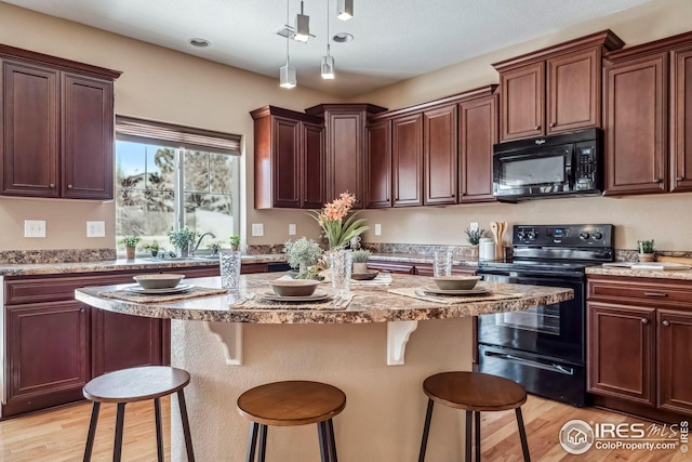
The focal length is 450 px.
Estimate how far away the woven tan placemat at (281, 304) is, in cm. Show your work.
Opposite edges: (234, 303), (352, 300)
True size ≈ 35.6 cm
Apparent size = √((352 − 234)² + (303 − 300)²) = 118 px
Depth = focal length × true size / apparent size = 450 × 35.6 / 118 = 135.8 cm
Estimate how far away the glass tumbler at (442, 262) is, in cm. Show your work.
Opposite edges: (443, 248), (443, 276)
True size ≈ 11.3 cm
Apparent size = 276 − 248 = 28 px
Depth = focal length × true size / apparent size = 450 × 11.3 / 28 = 181.6 cm
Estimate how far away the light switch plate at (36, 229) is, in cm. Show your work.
Opposite edges: (23, 229), (46, 229)
True size ≈ 16.0 cm
Apparent size = 46 − 23 = 23 px
Depth = focal length × true size / apparent size = 450 × 16.0 / 23 = 313.0 cm
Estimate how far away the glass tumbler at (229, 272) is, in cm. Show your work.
Opposite edges: (229, 250), (229, 289)
True size ≈ 15.1 cm
Apparent size = 289 − 250 = 39 px
Depth = focal length × true size / apparent size = 450 × 15.1 / 39 = 174.2 cm
